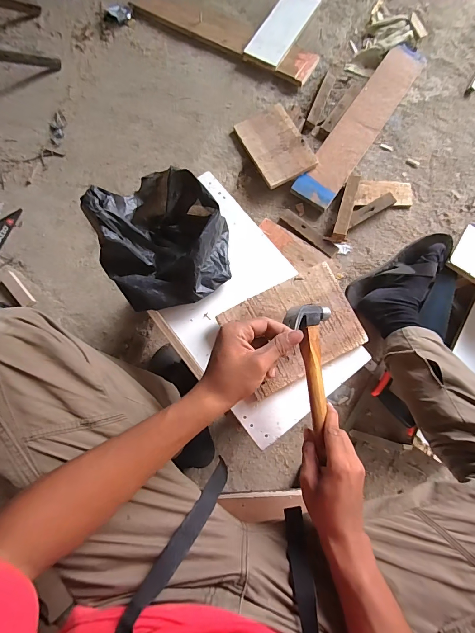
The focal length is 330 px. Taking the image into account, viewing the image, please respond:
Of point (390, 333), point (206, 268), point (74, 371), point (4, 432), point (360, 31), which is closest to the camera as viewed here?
point (4, 432)

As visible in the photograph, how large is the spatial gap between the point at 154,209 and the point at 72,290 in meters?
0.366

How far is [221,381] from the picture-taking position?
0.349m

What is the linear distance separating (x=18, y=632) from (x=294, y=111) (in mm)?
1043

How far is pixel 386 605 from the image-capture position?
348 mm

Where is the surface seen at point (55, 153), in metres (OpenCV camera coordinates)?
(-0.476, -0.426, 0.854)

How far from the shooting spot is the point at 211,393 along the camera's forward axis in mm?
349

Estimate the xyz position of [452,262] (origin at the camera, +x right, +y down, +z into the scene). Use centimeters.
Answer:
(50.1, -12.6, 75.9)

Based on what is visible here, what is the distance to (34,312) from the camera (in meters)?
0.429

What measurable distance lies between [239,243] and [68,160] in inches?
23.91

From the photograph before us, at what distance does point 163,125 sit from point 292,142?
34.7 centimetres

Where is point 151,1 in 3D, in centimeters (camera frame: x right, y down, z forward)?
(-24.8, -91.3, 94.3)

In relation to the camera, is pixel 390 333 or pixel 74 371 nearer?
pixel 74 371

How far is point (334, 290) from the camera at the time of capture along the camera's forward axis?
0.512 m

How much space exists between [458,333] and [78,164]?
102.4 cm

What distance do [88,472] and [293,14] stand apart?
1174mm

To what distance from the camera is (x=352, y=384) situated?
0.747 meters

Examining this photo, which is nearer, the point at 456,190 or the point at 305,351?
the point at 305,351

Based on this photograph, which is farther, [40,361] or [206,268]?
[206,268]

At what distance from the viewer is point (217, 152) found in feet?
2.778

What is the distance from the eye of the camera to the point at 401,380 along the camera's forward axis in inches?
25.01

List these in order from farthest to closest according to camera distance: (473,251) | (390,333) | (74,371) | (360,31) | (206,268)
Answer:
(360,31), (473,251), (390,333), (206,268), (74,371)

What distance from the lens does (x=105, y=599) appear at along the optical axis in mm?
369
